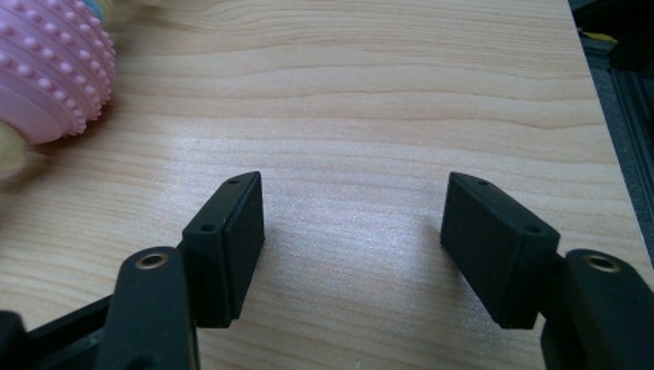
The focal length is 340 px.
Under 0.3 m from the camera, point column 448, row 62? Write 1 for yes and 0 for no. 1
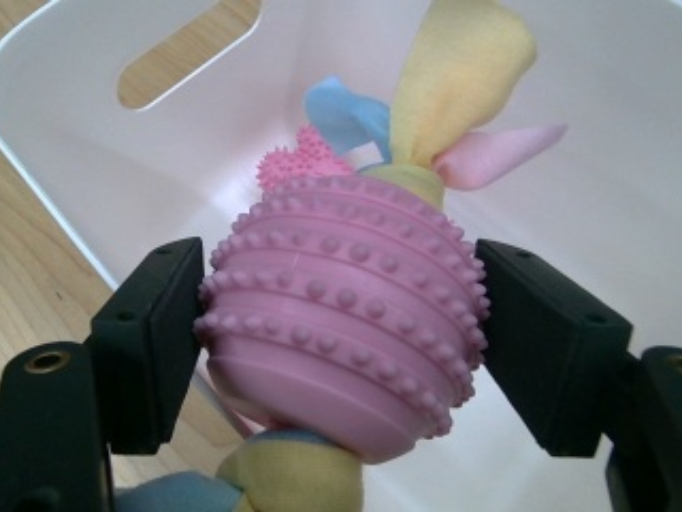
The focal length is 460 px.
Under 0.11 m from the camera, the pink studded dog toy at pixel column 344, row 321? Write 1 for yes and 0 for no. 1
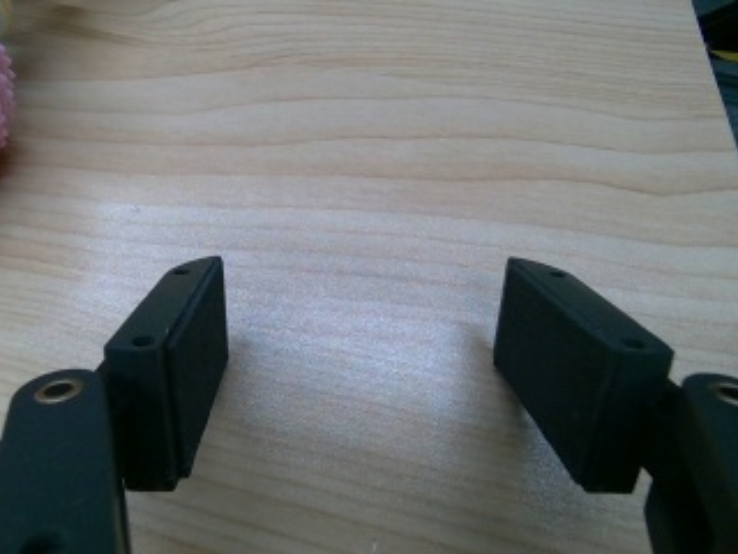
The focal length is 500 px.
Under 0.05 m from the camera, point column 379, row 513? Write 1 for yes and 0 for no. 0
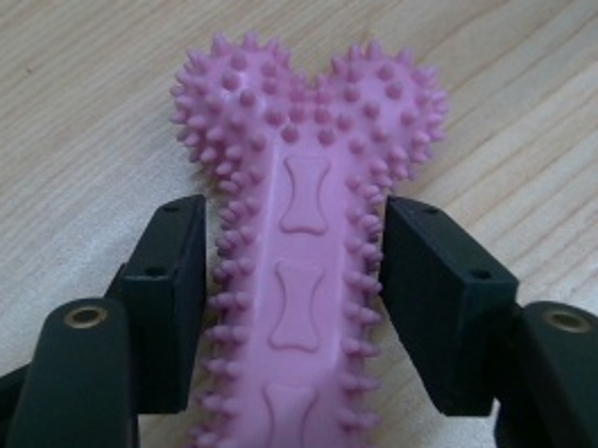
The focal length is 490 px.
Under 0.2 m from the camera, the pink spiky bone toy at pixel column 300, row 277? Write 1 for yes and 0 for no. 1
